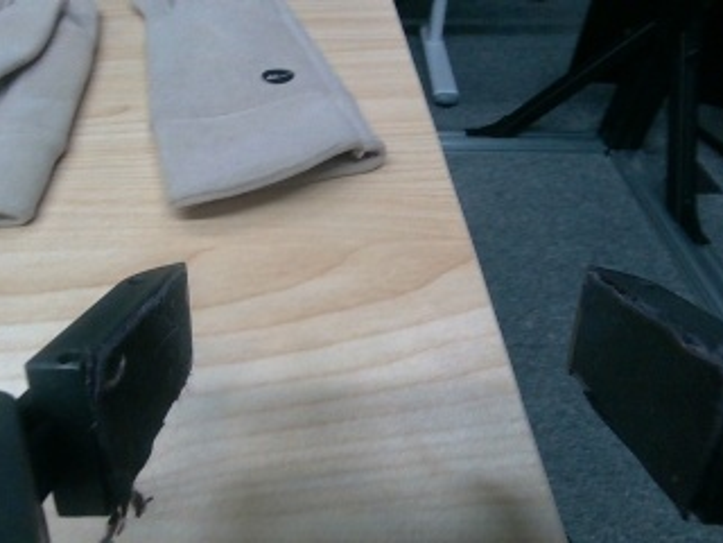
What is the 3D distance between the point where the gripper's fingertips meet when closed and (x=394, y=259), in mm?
54

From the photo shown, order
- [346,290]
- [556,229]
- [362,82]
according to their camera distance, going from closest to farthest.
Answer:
[346,290] < [362,82] < [556,229]

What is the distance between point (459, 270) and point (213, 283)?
8.0cm

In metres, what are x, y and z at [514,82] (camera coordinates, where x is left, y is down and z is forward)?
(-0.466, -0.579, 1.532)

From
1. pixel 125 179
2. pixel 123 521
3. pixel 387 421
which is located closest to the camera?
pixel 123 521

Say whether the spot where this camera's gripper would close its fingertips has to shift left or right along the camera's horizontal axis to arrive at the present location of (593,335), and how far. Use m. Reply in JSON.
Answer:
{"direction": "right", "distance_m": 0.039}

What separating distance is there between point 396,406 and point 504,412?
1.10 inches

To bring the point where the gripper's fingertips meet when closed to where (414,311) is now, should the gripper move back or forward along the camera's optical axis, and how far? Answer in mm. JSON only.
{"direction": "forward", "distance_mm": 38}

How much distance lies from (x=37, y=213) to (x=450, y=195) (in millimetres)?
153

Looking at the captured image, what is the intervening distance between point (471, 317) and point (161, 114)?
0.152 meters

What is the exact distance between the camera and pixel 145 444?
0.244 feet

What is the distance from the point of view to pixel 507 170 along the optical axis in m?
1.228

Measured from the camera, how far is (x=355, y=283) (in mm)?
157

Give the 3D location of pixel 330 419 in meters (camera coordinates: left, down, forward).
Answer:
(0.008, 0.038, 0.126)

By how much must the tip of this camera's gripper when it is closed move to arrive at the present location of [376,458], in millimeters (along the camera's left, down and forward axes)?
(-2, 39, 7)

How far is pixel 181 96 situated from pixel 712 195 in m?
1.329

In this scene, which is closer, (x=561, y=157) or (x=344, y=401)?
(x=344, y=401)

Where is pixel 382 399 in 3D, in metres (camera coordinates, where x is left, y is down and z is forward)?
(-0.006, 0.034, 0.130)

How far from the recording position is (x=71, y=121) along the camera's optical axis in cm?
20.7

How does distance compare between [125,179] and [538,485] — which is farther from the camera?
[125,179]

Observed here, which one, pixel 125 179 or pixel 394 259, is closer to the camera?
pixel 394 259

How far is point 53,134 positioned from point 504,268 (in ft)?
2.996

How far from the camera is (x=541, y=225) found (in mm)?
1098

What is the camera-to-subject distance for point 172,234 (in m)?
0.169

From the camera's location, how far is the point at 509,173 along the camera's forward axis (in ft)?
4.000

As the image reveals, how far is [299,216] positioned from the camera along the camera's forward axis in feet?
0.583

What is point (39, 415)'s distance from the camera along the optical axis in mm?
61
